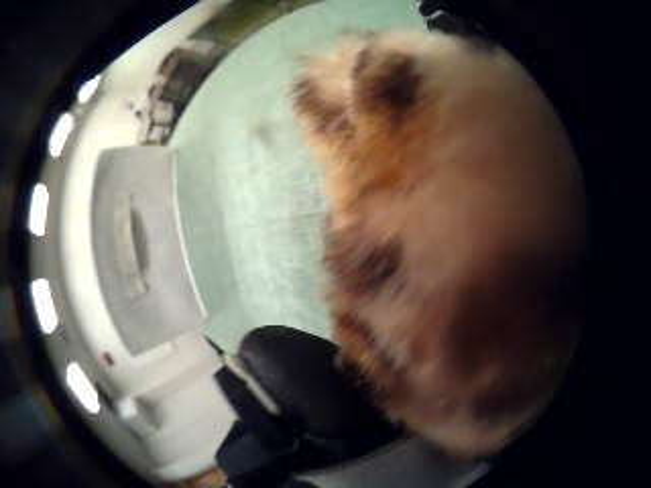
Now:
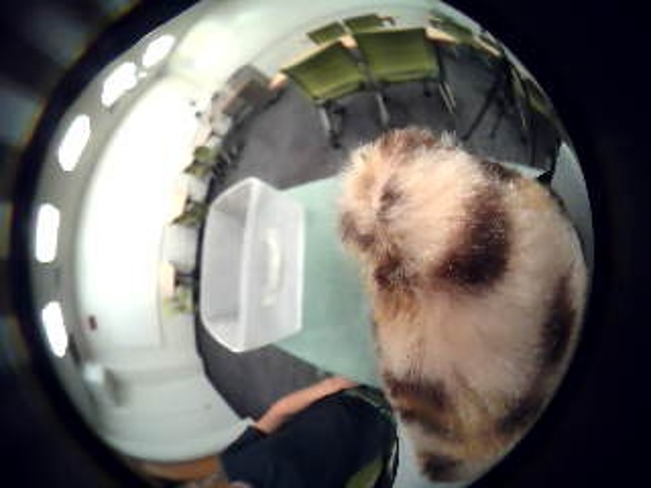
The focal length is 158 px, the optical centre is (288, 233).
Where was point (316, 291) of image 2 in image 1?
[207, 275]
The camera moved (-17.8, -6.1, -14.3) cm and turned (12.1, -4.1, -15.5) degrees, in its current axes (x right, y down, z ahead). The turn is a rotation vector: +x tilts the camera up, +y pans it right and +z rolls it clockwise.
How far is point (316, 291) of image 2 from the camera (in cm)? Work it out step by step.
Match in image 1: (207, 275)
Lens distortion: too large to triangulate
Depth ≈ 33.8 cm
